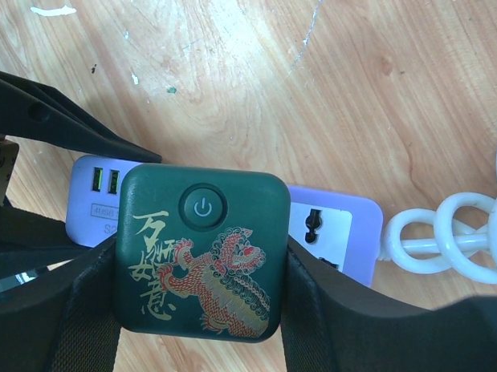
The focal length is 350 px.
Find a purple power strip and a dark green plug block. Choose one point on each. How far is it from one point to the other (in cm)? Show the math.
Purple power strip: at (346, 244), depth ≈ 16.4 cm
Dark green plug block: at (201, 232), depth ≈ 10.8 cm
Offset across the image ≈ 6.8 cm
Depth offset = 16.4 - 10.8 = 5.6 cm
Straight-line distance = sqrt(offset across the image^2 + depth offset^2) = sqrt(6.8^2 + 5.6^2) = 8.8 cm
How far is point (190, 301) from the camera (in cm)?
10.9
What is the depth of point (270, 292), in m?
0.11
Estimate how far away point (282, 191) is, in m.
0.11
